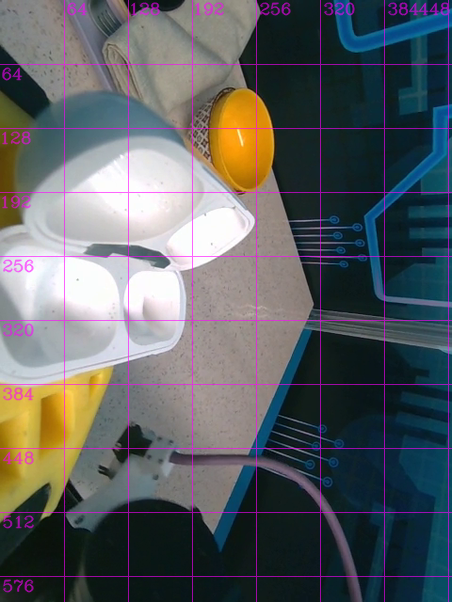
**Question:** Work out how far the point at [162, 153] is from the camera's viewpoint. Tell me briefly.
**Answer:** Maybe 0.05 m.

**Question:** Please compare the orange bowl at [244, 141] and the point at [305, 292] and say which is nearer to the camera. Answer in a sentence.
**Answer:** The orange bowl at [244, 141] is nearer.

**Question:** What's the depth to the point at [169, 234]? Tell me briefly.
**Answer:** Roughly 0.07 m.

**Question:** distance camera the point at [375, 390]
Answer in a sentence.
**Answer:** Its depth is about 0.73 m.

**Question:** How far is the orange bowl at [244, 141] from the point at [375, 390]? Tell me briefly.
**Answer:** About 0.54 m.

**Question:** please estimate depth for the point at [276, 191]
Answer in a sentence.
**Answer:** I'd say 0.65 m.

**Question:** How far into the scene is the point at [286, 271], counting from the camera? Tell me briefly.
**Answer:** 0.72 m, roughly.

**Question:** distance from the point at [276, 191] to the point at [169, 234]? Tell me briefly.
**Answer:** Roughly 0.61 m in a straight line.

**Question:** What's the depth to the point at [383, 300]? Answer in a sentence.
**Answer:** That's 0.77 m.

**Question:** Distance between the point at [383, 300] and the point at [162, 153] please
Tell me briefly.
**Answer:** Somewhere around 0.79 m.

